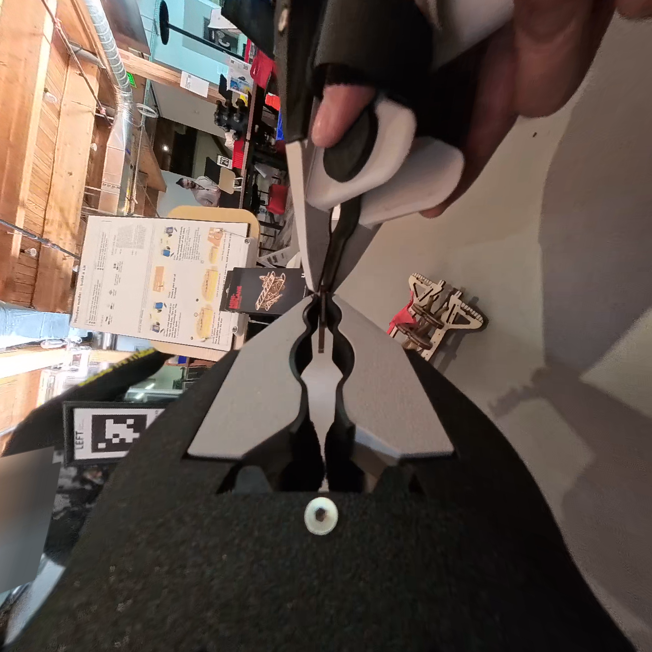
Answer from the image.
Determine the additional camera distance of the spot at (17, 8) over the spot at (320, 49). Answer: around 306.4 cm
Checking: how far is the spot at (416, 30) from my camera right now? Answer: around 8.1 cm
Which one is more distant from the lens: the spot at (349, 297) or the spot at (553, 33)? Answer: the spot at (349, 297)
